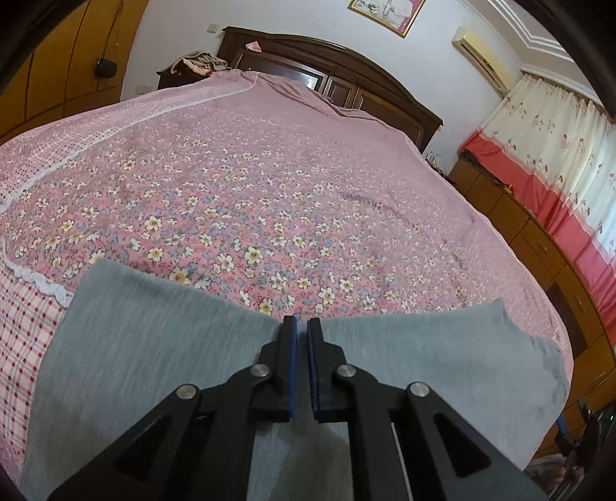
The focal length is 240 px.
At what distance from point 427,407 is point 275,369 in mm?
55

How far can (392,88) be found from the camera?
5.238 feet

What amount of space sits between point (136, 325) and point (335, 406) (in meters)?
0.086

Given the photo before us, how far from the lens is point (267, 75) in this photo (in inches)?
46.59

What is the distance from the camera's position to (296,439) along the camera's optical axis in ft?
0.258

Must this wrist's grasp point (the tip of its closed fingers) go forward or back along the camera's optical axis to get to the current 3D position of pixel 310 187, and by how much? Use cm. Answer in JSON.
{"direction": "forward", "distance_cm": 11.2}

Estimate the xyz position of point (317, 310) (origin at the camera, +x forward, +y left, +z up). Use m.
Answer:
(0.134, -0.009, -0.028)

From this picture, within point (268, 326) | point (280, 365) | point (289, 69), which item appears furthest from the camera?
point (289, 69)

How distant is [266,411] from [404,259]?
191 mm

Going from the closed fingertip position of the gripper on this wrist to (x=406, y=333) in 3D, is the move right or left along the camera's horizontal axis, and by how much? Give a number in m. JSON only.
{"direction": "right", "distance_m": 0.071}

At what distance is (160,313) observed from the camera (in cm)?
9.0

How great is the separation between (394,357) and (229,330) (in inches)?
3.76

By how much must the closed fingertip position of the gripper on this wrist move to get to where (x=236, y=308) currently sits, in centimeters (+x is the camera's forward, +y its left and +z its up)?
(-2.0, 3.1, 1.2)

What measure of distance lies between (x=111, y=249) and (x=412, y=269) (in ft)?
0.768

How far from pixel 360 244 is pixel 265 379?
0.153 meters

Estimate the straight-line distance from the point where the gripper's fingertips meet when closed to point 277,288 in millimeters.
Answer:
24

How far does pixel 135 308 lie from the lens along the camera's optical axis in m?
0.085

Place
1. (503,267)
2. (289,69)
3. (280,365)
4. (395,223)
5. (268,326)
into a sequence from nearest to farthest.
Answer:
1. (280,365)
2. (268,326)
3. (395,223)
4. (503,267)
5. (289,69)

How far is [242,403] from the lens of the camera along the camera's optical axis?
6.1 centimetres

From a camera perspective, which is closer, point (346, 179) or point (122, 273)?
point (122, 273)

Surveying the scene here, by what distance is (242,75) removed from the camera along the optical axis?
110.7cm

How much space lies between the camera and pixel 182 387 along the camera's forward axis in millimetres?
63

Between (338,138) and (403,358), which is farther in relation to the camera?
(338,138)

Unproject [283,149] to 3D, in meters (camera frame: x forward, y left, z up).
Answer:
(0.306, 0.024, 0.158)

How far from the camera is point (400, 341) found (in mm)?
135

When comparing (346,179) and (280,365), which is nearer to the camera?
(280,365)

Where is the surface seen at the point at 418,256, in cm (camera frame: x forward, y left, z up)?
(23.0, -12.6, 0.6)
